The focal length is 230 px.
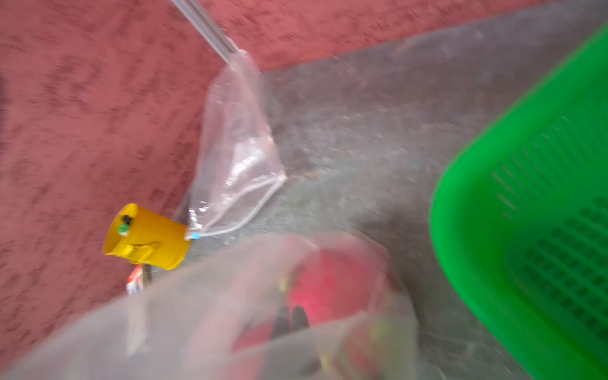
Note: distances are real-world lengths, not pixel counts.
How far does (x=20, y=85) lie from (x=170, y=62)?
0.904 ft

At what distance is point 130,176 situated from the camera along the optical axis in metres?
0.540

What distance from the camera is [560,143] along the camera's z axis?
0.168m

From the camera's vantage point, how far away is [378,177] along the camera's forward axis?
0.302 meters

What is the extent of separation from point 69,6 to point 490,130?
0.693m

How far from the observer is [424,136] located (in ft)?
0.956

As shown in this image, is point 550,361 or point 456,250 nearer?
point 550,361

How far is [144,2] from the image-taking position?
1.631ft

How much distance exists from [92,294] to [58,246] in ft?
0.451

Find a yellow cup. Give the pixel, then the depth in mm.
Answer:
(148, 236), 402 mm

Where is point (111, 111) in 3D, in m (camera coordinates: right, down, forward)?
(-0.430, -0.163, 0.490)

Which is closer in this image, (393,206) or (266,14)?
(393,206)

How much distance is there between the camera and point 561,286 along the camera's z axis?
17.9 centimetres

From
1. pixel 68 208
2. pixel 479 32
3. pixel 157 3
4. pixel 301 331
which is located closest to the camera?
pixel 301 331

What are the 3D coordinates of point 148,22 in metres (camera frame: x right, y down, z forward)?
(-0.358, -0.359, 0.509)

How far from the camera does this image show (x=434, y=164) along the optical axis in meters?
0.269

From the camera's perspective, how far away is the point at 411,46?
36.8 cm

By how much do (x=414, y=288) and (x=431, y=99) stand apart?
22.0cm
